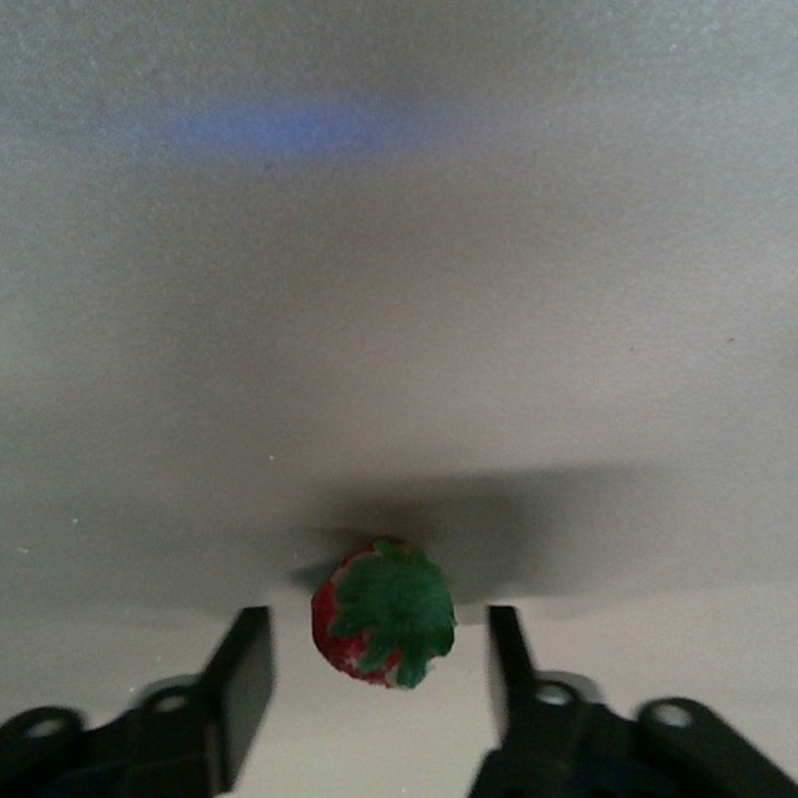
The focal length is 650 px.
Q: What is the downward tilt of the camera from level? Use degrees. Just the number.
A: 55
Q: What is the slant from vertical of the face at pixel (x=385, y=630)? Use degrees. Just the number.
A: 45
